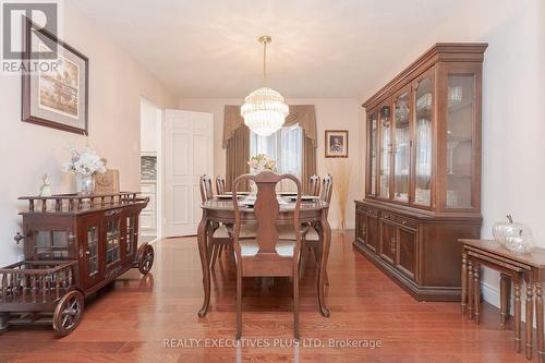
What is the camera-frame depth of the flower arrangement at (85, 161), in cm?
240.4
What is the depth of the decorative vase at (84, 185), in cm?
244.3
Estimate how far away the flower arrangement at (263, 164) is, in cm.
341.4
